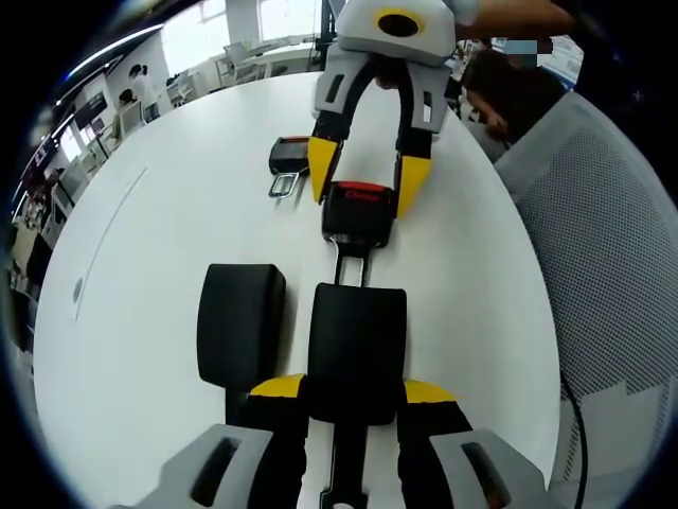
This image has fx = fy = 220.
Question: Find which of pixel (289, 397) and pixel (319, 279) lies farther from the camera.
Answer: pixel (319, 279)

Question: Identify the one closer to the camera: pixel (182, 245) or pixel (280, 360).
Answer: pixel (280, 360)

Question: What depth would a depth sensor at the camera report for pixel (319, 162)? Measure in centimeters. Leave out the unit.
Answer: 14.5

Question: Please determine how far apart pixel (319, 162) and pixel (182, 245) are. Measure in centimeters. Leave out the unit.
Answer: 15.4

